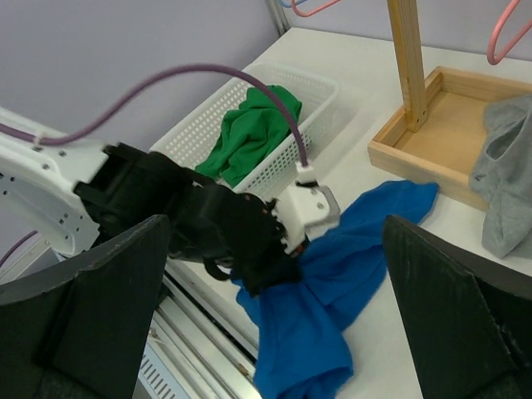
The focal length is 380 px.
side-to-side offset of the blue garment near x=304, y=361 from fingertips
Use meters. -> 0.033 metres to the right
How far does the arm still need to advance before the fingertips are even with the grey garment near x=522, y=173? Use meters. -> roughly 0.189 metres
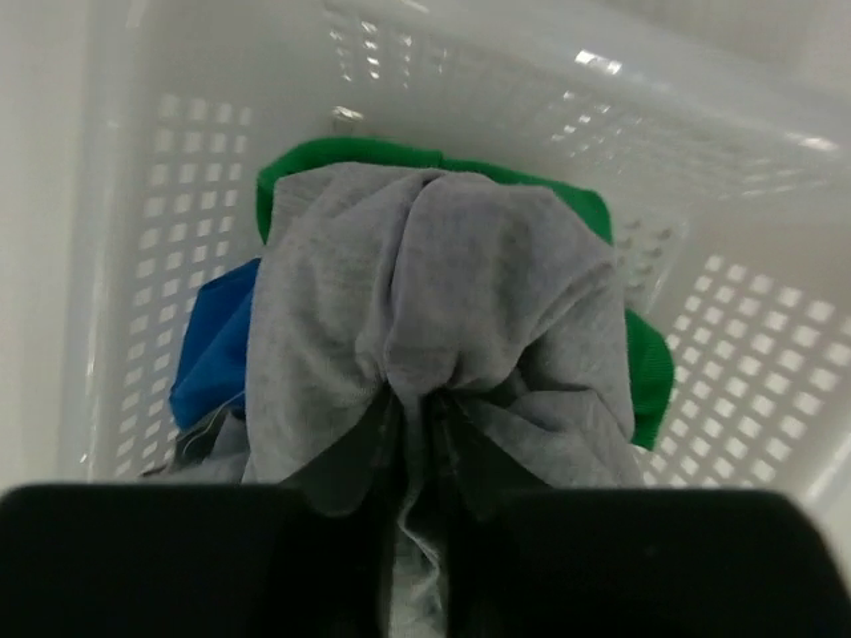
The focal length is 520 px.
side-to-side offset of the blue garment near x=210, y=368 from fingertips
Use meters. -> 0.076 metres to the left
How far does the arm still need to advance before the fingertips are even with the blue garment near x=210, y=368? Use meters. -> roughly 0.026 metres
